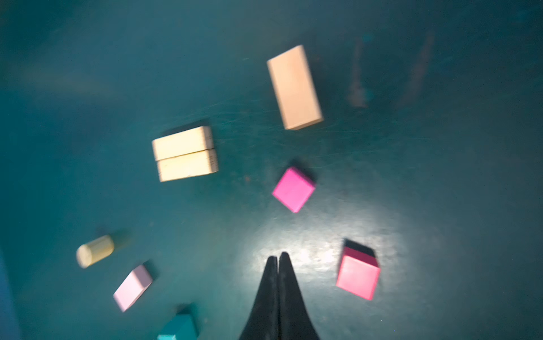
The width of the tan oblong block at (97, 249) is 3 cm.
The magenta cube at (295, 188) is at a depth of 18 cm.
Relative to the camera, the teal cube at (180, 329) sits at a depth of 24 cm.
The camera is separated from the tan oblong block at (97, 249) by 28 cm.
